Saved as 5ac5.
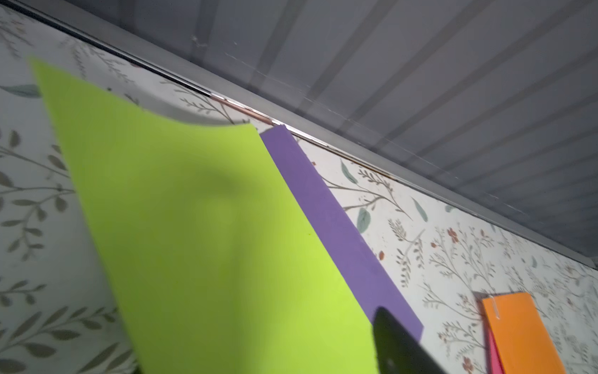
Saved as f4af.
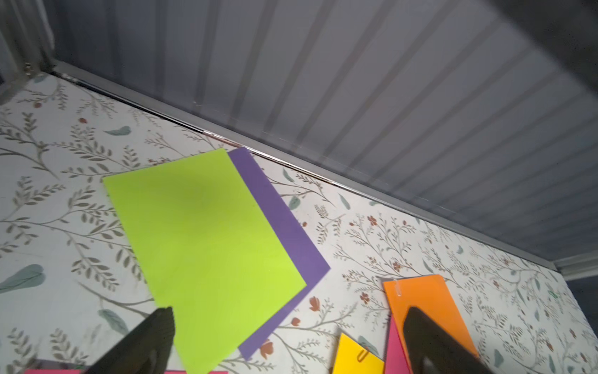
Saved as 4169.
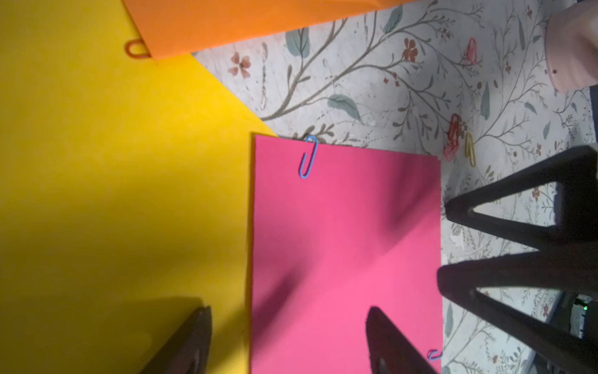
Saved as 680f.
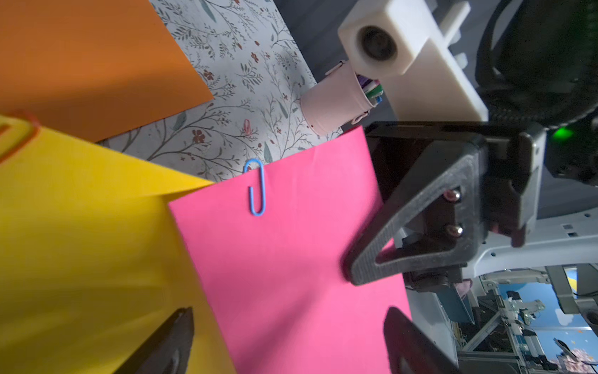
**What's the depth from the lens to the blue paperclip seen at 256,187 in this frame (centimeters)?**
10 centimetres.

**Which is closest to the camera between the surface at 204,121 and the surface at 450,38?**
The surface at 450,38.

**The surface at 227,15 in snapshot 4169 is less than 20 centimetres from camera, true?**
Yes.

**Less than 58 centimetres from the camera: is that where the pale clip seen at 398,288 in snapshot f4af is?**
Yes.

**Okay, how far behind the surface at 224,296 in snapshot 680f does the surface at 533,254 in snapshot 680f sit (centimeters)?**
25 centimetres.

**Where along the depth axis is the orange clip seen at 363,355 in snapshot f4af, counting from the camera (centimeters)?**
29 centimetres.

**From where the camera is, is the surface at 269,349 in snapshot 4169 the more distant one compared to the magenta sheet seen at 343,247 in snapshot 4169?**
No.

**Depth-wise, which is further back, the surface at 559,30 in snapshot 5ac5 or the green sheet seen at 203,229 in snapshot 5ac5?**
The surface at 559,30 in snapshot 5ac5.

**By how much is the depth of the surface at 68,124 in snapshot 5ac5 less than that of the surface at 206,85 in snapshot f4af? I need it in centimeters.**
21 centimetres.

